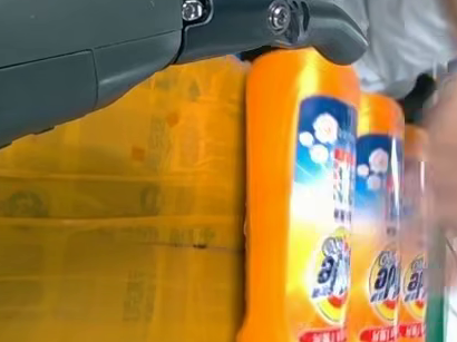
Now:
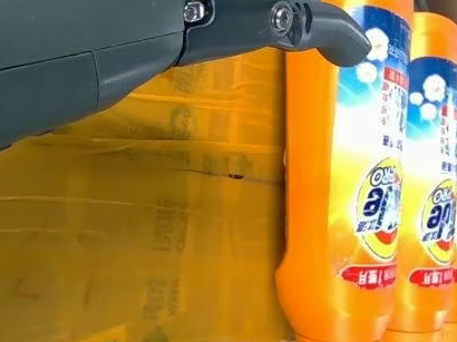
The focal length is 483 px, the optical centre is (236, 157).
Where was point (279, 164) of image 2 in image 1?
[239, 233]
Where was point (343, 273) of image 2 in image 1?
[300, 337]
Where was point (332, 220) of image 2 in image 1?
[289, 288]
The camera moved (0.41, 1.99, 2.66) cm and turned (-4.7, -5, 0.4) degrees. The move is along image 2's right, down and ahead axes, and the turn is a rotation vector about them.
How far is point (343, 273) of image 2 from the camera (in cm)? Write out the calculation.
Match in image 1: (300, 337)
Lens distortion: small
Corrected for the turn = (300, 337) rotated by (4.7, 5, -0.4) degrees = (342, 295)
Disparity in y = 295 - 273 = 22 px
Pixels from centre = 295 - 157 = 138 px
Depth = (focal length * move down - pixels from centre * move ahead) / disparity = (483 * 1.99 - 138 * 2.66) / 22 = (961.17 - 367.08) / 22 = 594.09 / 22 = 27.0 cm
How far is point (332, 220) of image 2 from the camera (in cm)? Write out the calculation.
Match in image 1: (289, 288)
Lens distortion: small
Corrected for the turn = (289, 288) rotated by (4.7, 5, -0.4) degrees = (332, 247)
Disparity in y = 247 - 220 = 27 px
Pixels from centre = 247 - 157 = 90 px
Depth = (focal length * move down - pixels from centre * move ahead) / disparity = (483 * 1.99 - 90 * 2.66) / 27 = (961.17 - 239.4) / 27 = 721.77 / 27 = 26.7 cm
